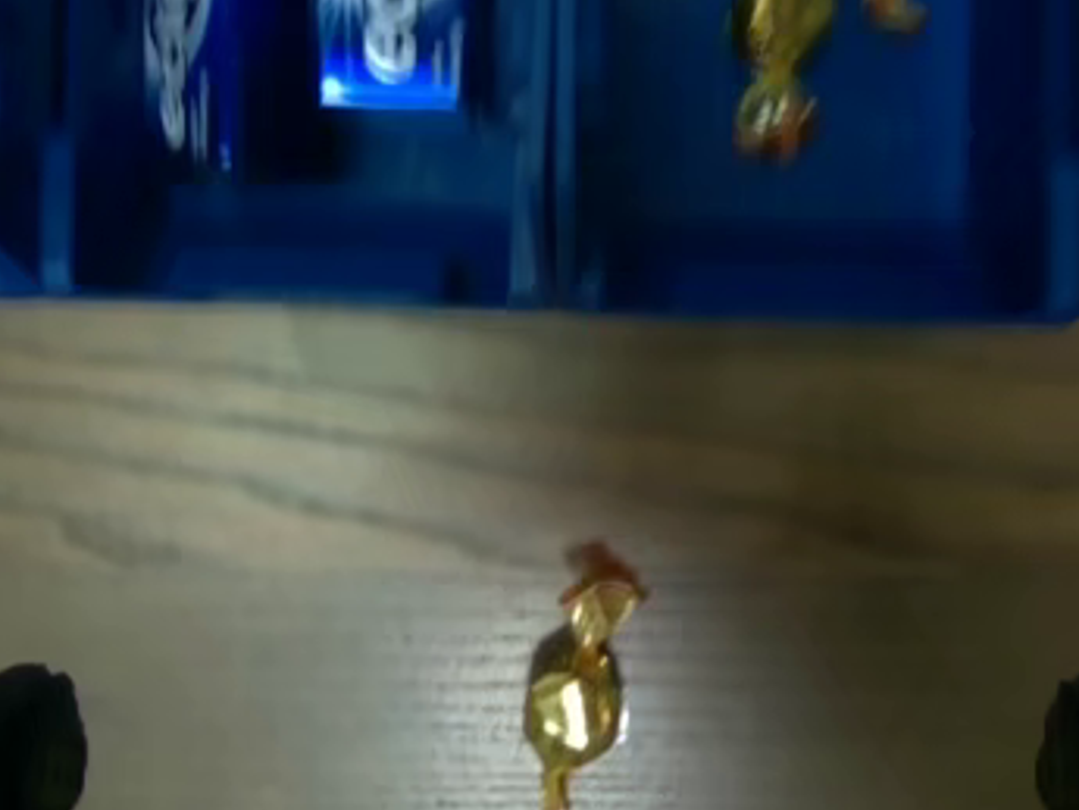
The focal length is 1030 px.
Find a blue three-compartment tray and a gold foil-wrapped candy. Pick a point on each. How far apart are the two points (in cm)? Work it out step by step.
Blue three-compartment tray: at (989, 189), depth ≈ 22.2 cm
Gold foil-wrapped candy: at (570, 677), depth ≈ 22.8 cm
Gap across the image ≈ 14.1 cm
Depth gap = 22.8 − 22.2 = 0.6 cm
Distance = √(gap across the image² + depth gap²) = √(14.1² + 0.6²) = 14.1 cm
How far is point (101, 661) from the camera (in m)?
0.240
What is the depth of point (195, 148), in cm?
21.1
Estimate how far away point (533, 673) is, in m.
0.239
